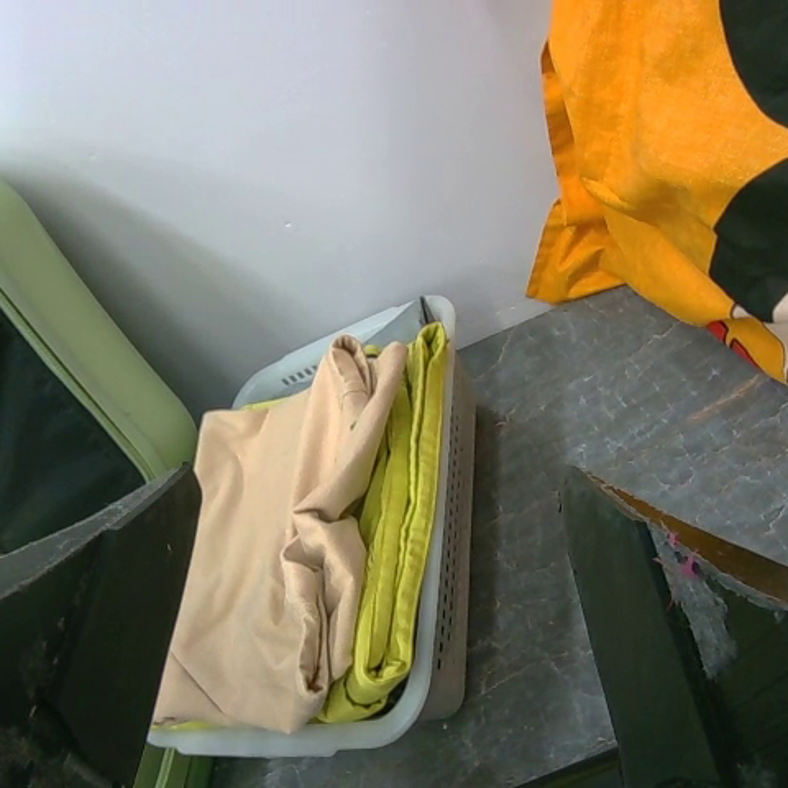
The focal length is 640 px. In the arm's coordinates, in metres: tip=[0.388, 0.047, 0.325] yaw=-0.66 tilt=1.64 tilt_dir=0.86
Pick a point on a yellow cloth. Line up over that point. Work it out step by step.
Yellow cloth: pixel (396, 524)
Where the gripper would land: (740, 778)
Error right in the image ≈ -0.123 m
Error up in the image ≈ 0.135 m
Image right, in the arm's axes = (cos(yaw), sin(yaw)) = (cos(-0.66), sin(-0.66)) = (0.790, -0.613)
Image up, in the arm's axes = (-sin(yaw), cos(yaw)) = (0.613, 0.790)
Move = error right · image right + error up · image up = -0.123 · (0.790, -0.613) + 0.135 · (0.613, 0.790) = (-0.014, 0.182) m
Target = tip + move = (0.388, 0.047) + (-0.014, 0.182) = (0.374, 0.229) m
Length of the move = √((-0.014)² + 0.182²) = 0.183 m
Lined up before moving (within 0.02 m)? 0.183 ≥ 0.02, so no
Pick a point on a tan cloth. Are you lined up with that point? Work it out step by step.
Tan cloth: pixel (268, 614)
Where the gripper would land: (740, 778)
Error right in the image ≈ -0.216 m
Error up in the image ≈ 0.098 m
Image right, in the arm's axes = (cos(yaw), sin(yaw)) = (cos(-0.66), sin(-0.66)) = (0.790, -0.613)
Image up, in the arm's axes = (-sin(yaw), cos(yaw)) = (0.613, 0.790)
Move = error right · image right + error up · image up = -0.216 · (0.790, -0.613) + 0.098 · (0.613, 0.790) = (-0.111, 0.210) m
Target = tip + move = (0.388, 0.047) + (-0.111, 0.210) = (0.277, 0.257) m
Length of the move = √((-0.111)² + 0.210²) = 0.238 m
Lined up (within 0.02 m)? 0.238 ≥ 0.02, so no
